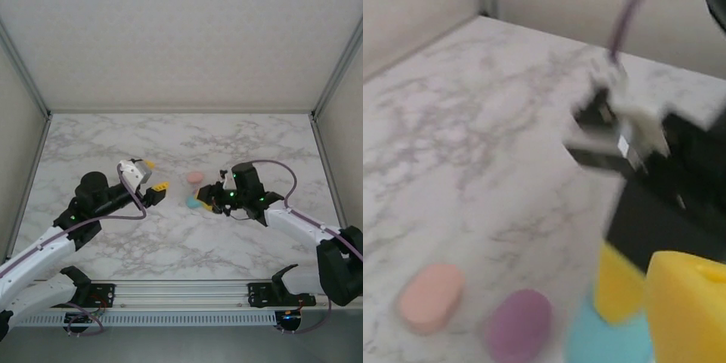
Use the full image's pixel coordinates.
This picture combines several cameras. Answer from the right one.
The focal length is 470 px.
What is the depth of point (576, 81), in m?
0.672
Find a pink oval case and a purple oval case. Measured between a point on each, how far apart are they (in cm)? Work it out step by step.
Pink oval case: pixel (430, 296), depth ≈ 37.6 cm
Purple oval case: pixel (518, 327), depth ≈ 35.1 cm
Offset across the image ≈ 7.0 cm
Depth offset = 37.6 - 35.1 = 2.5 cm
Total distance = √(offset across the image² + depth offset²) = √(7.0² + 2.5²) = 7.4 cm
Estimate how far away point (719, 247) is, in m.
0.202
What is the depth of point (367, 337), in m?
0.378
